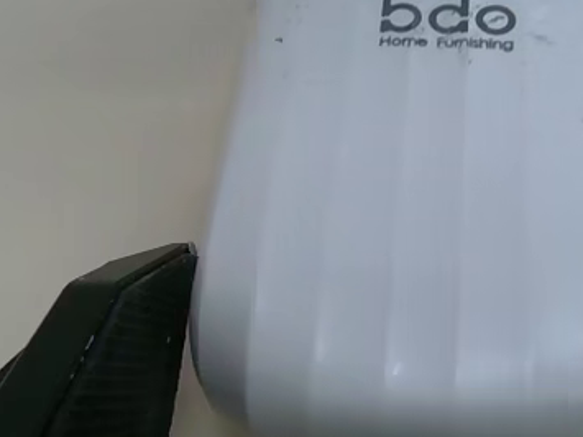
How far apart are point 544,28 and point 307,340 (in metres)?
0.054

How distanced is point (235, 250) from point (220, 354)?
13mm

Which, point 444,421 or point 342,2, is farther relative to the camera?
point 342,2

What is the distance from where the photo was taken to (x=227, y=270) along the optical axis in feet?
0.259

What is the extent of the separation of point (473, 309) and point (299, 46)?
4.6cm

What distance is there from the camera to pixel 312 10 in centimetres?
9.6

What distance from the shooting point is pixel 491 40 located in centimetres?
8.6

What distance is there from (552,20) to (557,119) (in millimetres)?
17

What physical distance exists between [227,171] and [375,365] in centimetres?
3.4

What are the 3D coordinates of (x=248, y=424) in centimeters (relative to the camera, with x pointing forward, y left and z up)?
(7.4, 0.5, -2.4)

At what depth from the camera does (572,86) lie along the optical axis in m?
0.081

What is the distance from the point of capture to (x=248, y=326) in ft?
0.245

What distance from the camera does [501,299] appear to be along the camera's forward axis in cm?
7.0

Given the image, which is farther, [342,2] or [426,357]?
[342,2]

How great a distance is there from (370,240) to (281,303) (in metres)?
0.013

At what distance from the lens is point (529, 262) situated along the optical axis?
0.072 m

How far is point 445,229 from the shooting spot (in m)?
0.075

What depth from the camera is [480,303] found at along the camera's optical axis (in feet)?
0.232

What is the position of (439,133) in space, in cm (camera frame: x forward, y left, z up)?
(8.1, -1.9, 1.1)

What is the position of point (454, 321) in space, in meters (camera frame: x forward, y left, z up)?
(0.070, -0.018, -0.011)
